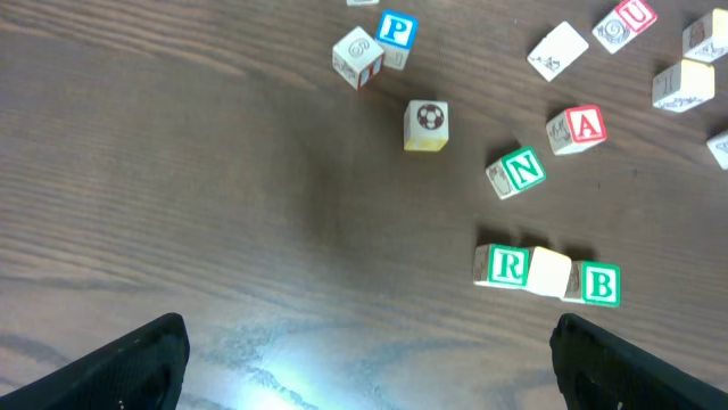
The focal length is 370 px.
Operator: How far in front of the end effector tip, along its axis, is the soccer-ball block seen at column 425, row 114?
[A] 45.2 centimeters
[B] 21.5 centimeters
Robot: B
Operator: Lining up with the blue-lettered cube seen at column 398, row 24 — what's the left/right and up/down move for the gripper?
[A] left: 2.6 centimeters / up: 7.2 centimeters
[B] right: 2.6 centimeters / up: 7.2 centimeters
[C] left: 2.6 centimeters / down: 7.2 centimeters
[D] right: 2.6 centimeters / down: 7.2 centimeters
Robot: B
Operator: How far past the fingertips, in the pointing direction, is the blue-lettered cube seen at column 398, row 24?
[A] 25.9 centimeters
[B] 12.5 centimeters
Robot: A
